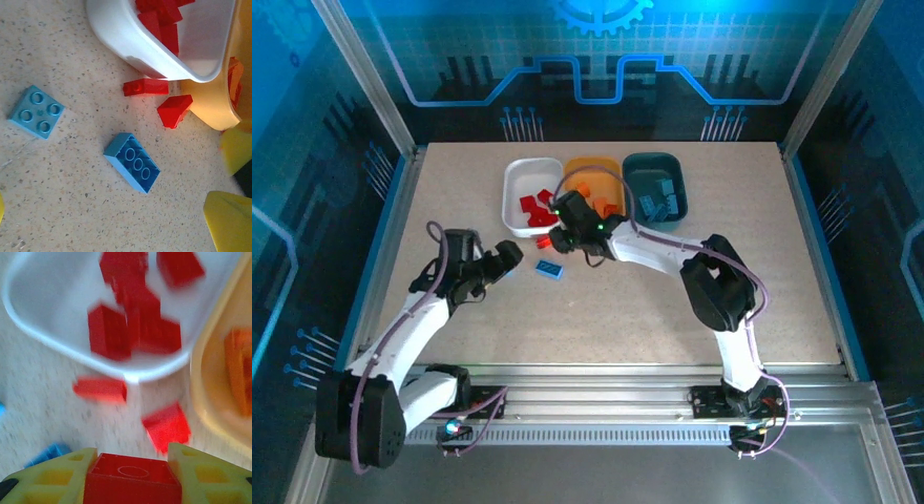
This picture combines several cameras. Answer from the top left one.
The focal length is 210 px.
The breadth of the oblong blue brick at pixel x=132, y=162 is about 3.6 cm.
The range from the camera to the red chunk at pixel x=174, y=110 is 24.1 cm.
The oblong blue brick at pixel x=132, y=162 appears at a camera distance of 21.0 cm.
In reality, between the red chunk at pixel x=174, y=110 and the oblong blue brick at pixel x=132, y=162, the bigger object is the oblong blue brick.
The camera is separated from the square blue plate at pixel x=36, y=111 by 15.6 cm.
